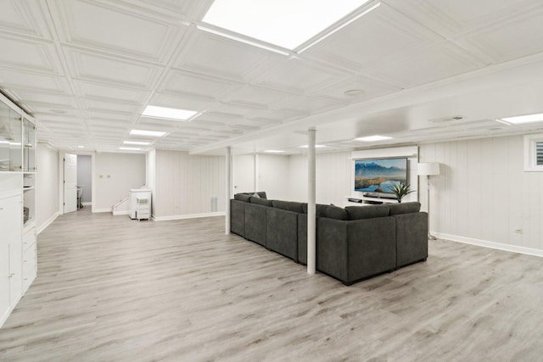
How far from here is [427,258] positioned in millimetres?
4652

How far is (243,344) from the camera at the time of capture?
2314mm

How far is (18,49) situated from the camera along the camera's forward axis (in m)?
1.90

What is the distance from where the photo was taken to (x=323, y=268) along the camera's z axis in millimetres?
3910

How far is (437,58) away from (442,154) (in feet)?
16.3

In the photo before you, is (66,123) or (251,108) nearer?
(251,108)

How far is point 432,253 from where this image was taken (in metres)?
4.99

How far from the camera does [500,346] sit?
2.30 metres

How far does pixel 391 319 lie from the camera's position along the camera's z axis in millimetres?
2721

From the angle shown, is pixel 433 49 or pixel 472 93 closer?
pixel 433 49

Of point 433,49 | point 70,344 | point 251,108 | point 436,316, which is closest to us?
point 433,49

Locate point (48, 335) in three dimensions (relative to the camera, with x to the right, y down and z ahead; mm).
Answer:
(-2016, 1398, 2426)

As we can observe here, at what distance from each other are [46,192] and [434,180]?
10.4 m

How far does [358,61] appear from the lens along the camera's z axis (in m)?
2.10

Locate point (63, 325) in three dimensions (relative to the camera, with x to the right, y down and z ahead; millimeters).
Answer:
(-2014, 1395, 2592)

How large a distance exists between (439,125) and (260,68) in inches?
125

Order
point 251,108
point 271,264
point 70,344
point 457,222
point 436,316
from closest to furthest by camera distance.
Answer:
point 70,344 → point 436,316 → point 251,108 → point 271,264 → point 457,222

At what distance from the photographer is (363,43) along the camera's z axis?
1820 mm

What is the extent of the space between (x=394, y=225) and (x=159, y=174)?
7.26 m

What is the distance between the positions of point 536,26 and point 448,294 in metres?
2.92

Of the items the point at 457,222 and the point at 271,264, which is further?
the point at 457,222

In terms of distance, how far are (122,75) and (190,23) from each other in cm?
120

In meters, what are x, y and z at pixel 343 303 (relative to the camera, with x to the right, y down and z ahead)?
(0.82, 1.40, 3.05)
